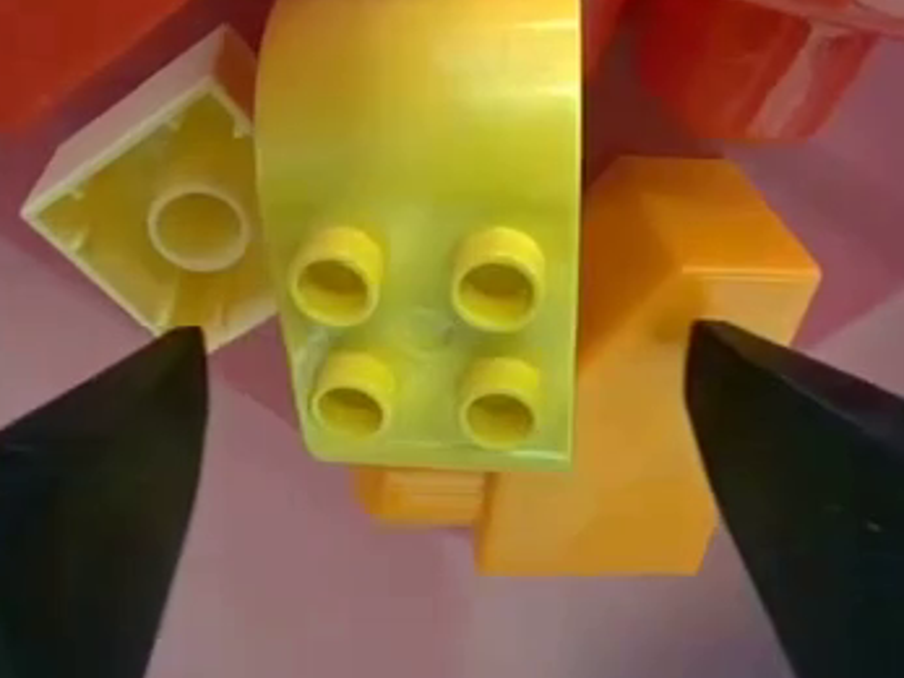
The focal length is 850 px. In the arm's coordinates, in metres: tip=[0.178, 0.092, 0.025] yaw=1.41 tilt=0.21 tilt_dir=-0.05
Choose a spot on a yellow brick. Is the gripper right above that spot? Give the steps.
Yellow brick: pixel (428, 246)
Going straight down, the gripper lands at: (468, 371)
Gap right in the image ≈ -0.007 m
Gap up in the image ≈ 0.028 m
Image right, in the arm's axes = (cos(yaw), sin(yaw)) = (cos(1.41), sin(1.41)) = (0.160, 0.987)
Image up, in the arm's axes = (-sin(yaw), cos(yaw)) = (-0.987, 0.160)
Move = gap right × image right + gap up × image up = -0.007 × (0.160, 0.987) + 0.028 × (-0.987, 0.160) = (-0.029, -0.002) m
Target = tip + move = (0.178, 0.092) + (-0.029, -0.002) = (0.149, 0.090) m
Distance to move = √((-0.029)² + (-0.002)²) = 0.029 m
Lined up (within 0.02 m)? 0.029 ≥ 0.02, so no
